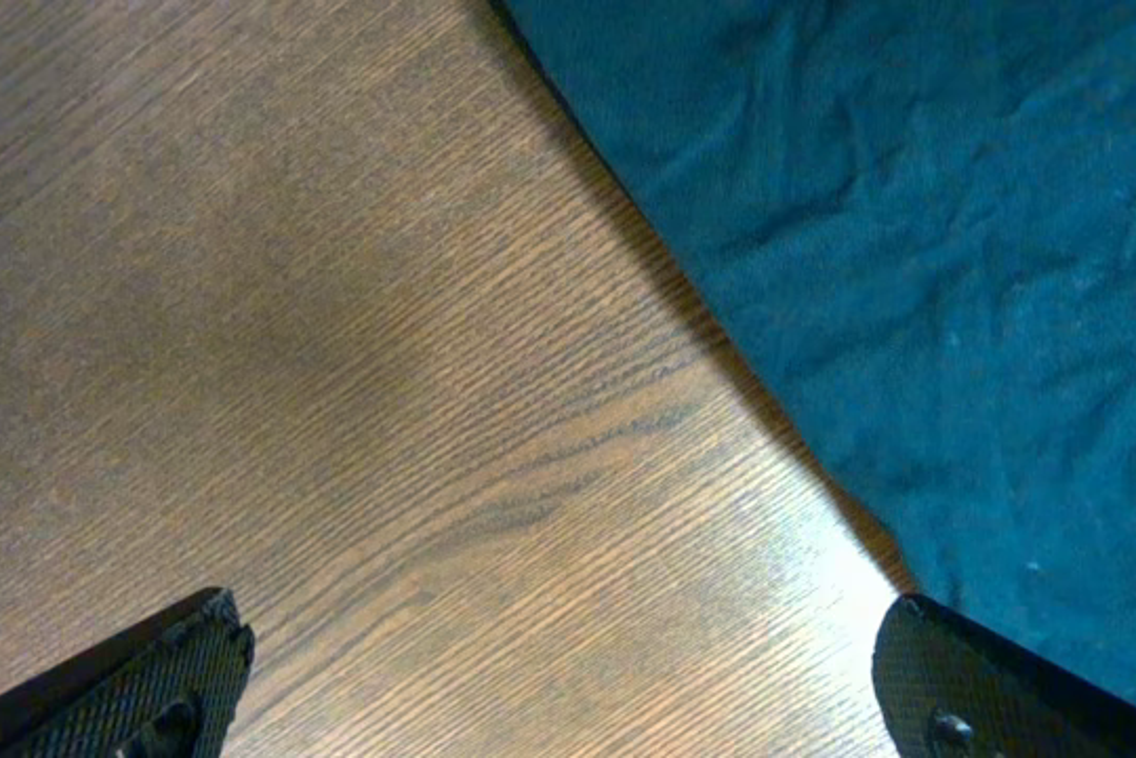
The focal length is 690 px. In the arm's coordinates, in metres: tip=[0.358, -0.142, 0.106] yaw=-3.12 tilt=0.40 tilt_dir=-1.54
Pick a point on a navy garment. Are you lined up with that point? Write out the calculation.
Navy garment: pixel (928, 175)
Going straight down, the gripper lands at: (563, 478)
Offset right in the image ≈ 0.099 m
Offset up in the image ≈ 0.088 m
Image right, in the arm's axes = (cos(yaw), sin(yaw)) = (cos(-3.12), sin(-3.12)) = (-1.000, -0.022)
Image up, in the arm's axes = (-sin(yaw), cos(yaw)) = (0.022, -1.000)
Move = offset right × image right + offset up × image up = 0.099 × (-1.000, -0.022) + 0.088 × (0.022, -1.000) = (-0.097, -0.090) m
New position = tip + move = (0.358, -0.142) + (-0.097, -0.090) = (0.261, -0.232) m
Distance to move = √((-0.097)² + (-0.090)²) = 0.132 m
Lined up (within 0.02 m)? 0.132 ≥ 0.02, so no
